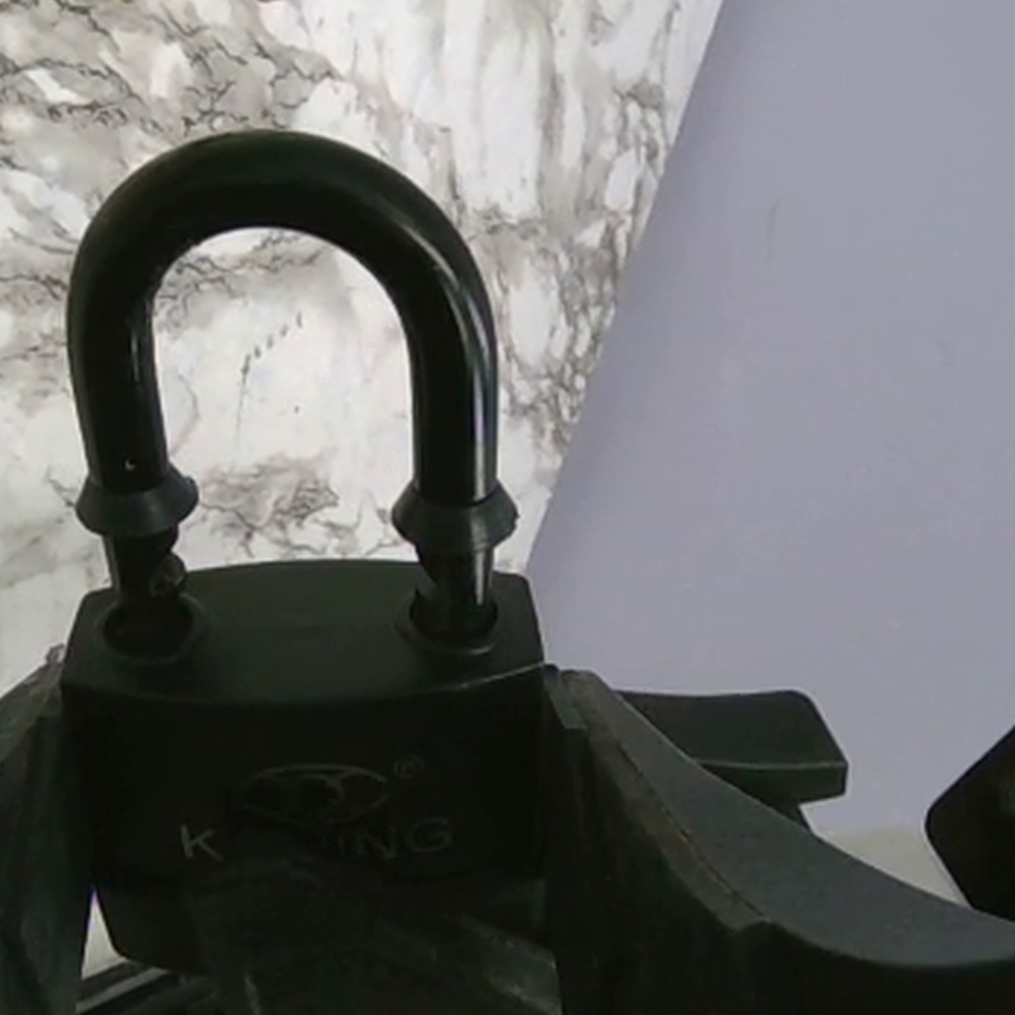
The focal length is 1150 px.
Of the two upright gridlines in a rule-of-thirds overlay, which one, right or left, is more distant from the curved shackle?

right

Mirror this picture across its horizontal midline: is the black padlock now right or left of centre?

left

